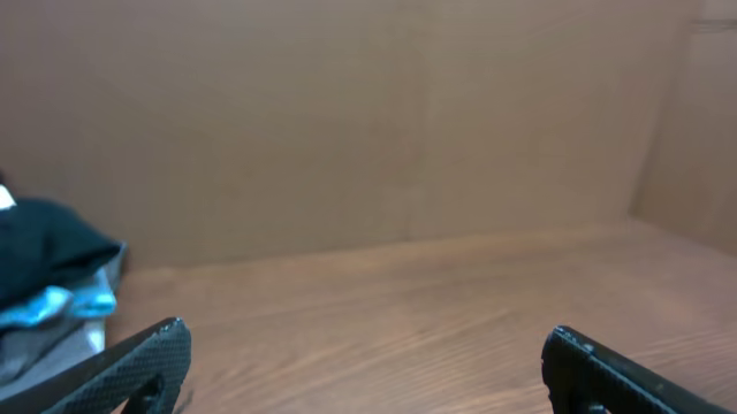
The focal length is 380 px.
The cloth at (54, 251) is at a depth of 37.4 cm.
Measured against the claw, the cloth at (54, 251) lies left.
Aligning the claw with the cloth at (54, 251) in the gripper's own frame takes 31.9 cm to the left and 13.2 cm down.
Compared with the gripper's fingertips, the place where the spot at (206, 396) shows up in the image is lower.
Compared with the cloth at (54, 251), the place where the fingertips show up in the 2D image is lower.
